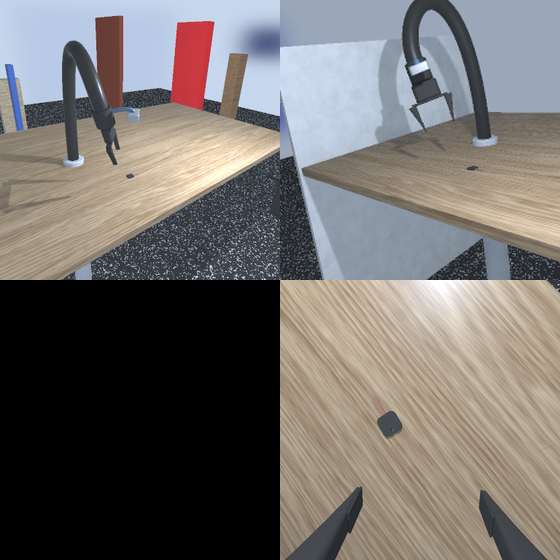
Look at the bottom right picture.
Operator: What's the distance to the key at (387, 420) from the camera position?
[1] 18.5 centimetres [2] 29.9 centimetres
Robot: 2
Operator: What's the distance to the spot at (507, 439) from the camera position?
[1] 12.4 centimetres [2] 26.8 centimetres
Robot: 2
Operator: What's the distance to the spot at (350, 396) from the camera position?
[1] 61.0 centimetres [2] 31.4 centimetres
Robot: 2
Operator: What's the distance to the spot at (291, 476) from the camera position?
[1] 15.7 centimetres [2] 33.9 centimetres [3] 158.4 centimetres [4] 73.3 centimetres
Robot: 2
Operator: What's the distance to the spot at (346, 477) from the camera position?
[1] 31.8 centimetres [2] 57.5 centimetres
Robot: 1
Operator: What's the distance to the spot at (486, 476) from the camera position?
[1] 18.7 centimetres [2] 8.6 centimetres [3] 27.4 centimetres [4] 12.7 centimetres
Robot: 3
